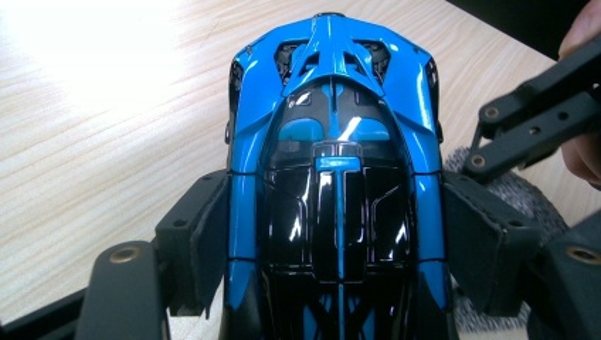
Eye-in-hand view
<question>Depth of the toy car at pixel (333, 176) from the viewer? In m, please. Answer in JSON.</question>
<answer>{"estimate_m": 0.077}</answer>
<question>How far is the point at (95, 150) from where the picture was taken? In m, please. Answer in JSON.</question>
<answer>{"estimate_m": 0.183}</answer>
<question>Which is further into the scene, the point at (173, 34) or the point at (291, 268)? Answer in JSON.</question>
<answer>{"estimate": "point at (173, 34)"}</answer>
